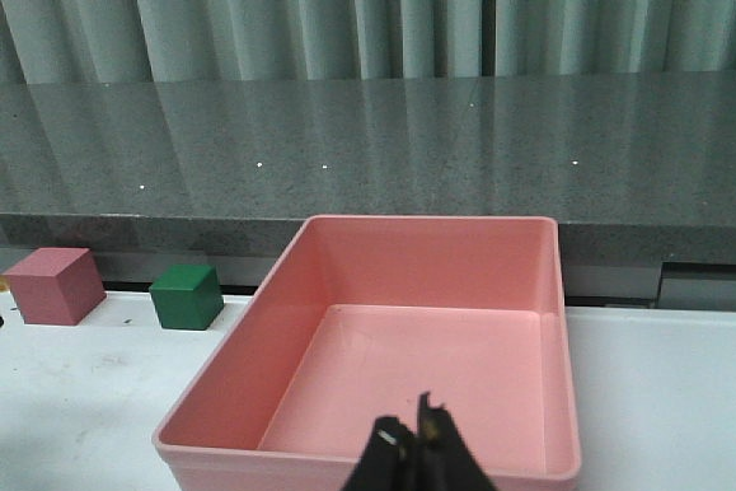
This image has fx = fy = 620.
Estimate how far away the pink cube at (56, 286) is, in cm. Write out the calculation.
True span ~ 9.0 cm
Opposite edges: (42, 249), (71, 325)
Span in the image = sqrt((71 - 42)**2 + (325 - 249)**2) = 81 px
Distance = focal length * true span / span in the image = 620 * 9.0 / 81 = 68.9 cm
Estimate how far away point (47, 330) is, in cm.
66.1
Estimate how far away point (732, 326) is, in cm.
59.3
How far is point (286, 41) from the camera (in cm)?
122.6
